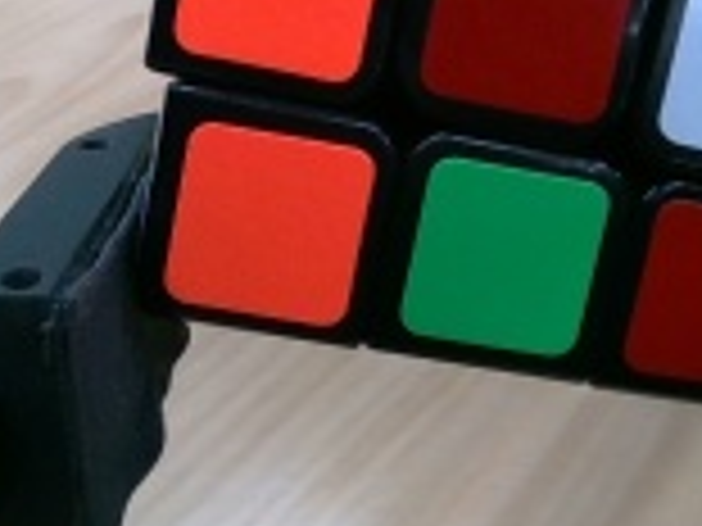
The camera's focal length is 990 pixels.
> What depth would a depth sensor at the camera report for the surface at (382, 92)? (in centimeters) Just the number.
8
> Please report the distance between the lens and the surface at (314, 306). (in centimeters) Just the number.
9
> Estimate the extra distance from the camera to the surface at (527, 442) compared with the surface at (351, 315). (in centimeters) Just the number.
12
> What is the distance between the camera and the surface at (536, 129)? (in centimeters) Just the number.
8
